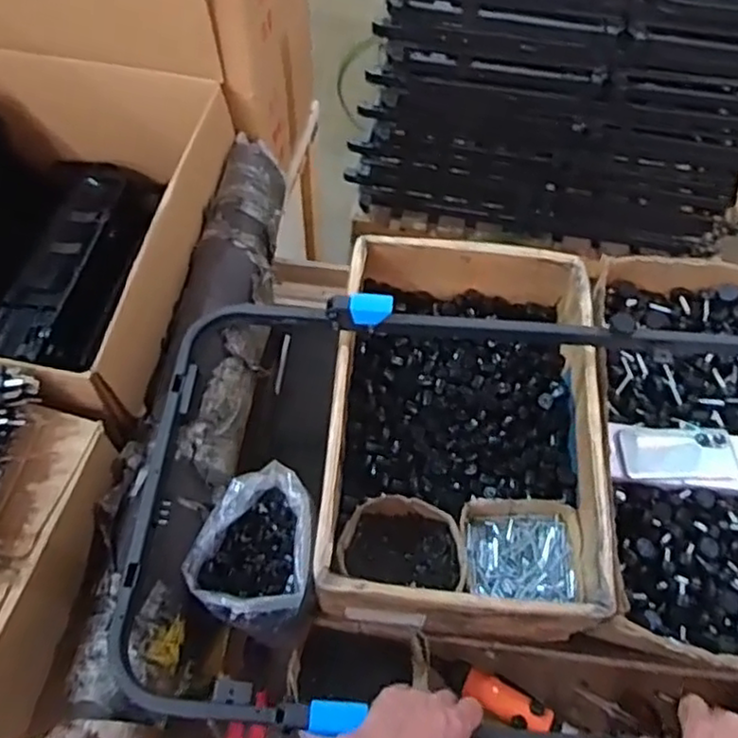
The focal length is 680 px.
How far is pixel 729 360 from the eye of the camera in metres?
1.033

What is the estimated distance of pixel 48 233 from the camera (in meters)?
1.137

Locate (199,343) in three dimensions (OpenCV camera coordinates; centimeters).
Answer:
(-22.0, -3.2, 87.7)

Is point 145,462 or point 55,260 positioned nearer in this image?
point 145,462

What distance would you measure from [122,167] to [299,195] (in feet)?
1.826

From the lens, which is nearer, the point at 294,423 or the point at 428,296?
the point at 428,296

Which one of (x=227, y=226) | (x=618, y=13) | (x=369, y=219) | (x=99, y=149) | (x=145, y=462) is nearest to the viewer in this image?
(x=145, y=462)

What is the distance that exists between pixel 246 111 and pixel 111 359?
1.628 feet

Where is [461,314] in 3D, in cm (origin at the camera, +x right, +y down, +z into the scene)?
(14.8, -8.7, 108.9)

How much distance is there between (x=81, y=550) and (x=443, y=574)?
448 mm

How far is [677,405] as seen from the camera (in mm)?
1027

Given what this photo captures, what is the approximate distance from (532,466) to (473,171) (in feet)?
4.666

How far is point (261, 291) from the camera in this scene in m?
0.975

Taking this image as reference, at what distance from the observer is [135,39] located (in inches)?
39.54

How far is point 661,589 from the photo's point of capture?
2.922 feet

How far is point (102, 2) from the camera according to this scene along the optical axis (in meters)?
0.973

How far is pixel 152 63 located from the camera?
3.392 feet

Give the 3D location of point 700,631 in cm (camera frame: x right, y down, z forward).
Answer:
(42.2, 33.4, 86.2)

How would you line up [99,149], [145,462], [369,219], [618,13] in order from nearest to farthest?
[145,462] → [99,149] → [618,13] → [369,219]

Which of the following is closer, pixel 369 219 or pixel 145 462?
pixel 145 462

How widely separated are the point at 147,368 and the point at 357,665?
2.025 feet

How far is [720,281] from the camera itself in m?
1.083

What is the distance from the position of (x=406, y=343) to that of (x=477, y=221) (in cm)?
112.9
